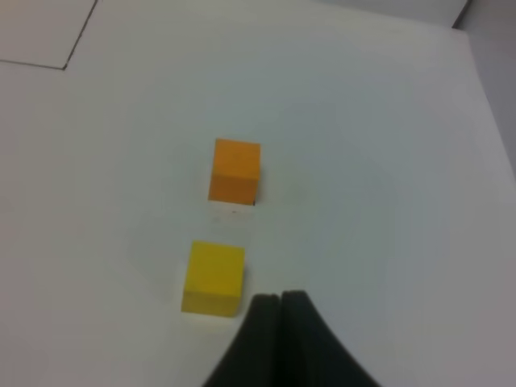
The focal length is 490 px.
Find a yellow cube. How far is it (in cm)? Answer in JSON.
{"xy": [214, 276], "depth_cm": 35.8}
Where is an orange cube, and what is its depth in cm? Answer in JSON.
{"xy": [235, 169], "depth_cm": 41.7}
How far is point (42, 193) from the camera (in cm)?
41.4
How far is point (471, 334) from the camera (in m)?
0.41
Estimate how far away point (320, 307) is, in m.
0.40
